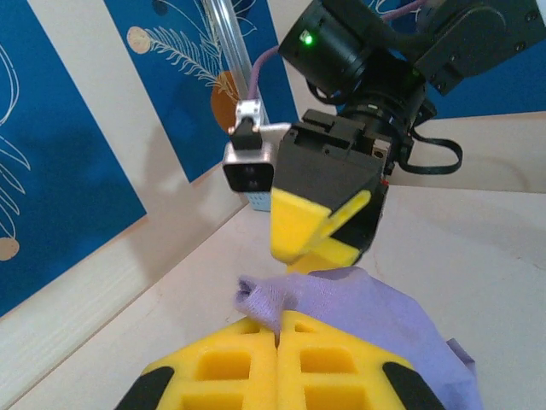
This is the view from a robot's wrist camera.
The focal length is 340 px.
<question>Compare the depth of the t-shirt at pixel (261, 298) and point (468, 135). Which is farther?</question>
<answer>point (468, 135)</answer>
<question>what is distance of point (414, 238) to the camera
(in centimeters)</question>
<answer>roughly 57.6 cm</answer>
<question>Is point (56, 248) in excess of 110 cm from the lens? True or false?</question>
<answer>false</answer>
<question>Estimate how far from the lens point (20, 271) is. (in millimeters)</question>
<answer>roughly 530 mm</answer>
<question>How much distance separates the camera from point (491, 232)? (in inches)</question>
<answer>roughly 21.0 in</answer>
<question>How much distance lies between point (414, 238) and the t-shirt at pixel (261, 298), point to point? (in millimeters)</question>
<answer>roughly 554 mm</answer>
